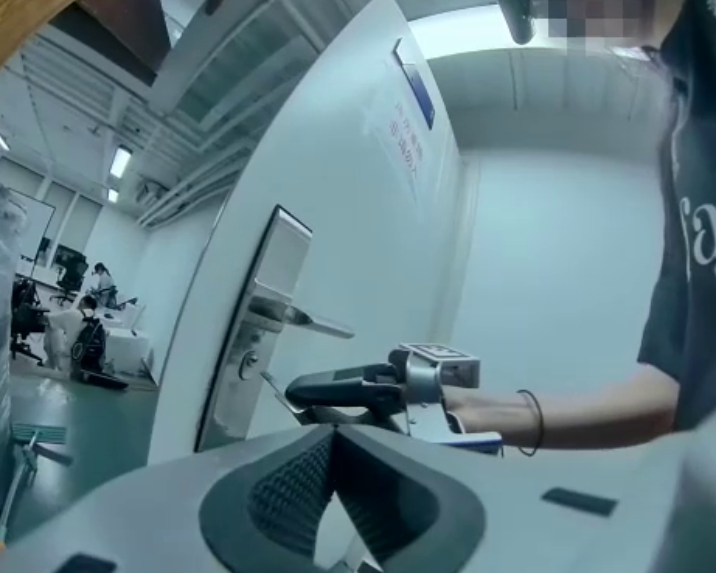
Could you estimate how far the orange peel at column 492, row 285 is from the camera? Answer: not in view
